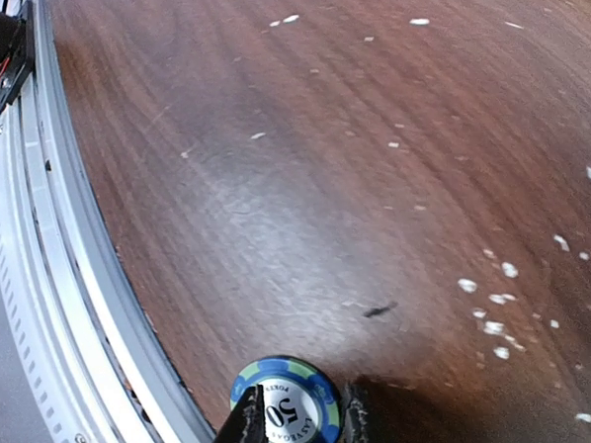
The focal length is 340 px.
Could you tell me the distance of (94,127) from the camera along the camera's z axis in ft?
0.519

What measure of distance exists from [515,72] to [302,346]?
4.34 inches

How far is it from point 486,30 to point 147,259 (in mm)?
154

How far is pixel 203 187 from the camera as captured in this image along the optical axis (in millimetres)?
122

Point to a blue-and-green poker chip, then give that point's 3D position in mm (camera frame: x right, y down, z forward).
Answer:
(295, 396), at (0, 53, 93)

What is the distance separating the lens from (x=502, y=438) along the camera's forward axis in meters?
0.073

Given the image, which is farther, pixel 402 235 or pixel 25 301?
pixel 25 301

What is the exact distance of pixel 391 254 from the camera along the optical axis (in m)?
0.093

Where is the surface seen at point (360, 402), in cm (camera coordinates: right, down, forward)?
(1.7, 4.8, 7.8)

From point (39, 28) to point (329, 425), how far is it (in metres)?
0.418

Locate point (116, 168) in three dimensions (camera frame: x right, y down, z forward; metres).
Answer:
(-0.087, -0.025, 0.145)

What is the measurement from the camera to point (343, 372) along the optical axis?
0.095 metres

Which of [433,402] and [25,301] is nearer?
[433,402]

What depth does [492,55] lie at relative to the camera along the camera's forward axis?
86 millimetres

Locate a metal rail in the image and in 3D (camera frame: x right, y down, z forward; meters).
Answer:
(37,284), at (-0.163, 0.040, 0.166)

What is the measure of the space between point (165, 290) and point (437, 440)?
4.38 inches

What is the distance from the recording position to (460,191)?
0.287 ft

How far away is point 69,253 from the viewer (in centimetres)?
15.6
